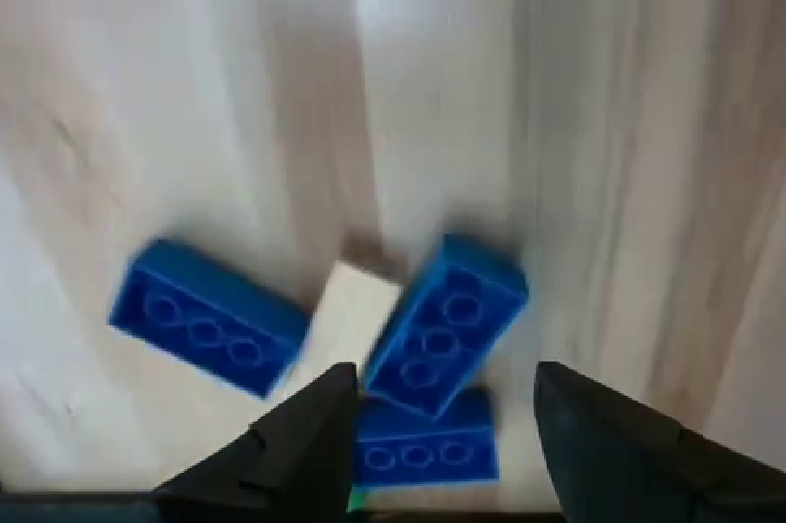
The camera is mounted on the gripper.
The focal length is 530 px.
Would the gripper still be short of the wooden block near (361, 294) after advancing 4 centimetres in the direction it points? Yes or no? Yes.
Which way must you shift to be aligned with the wooden block near (361, 294): left or right? Left.
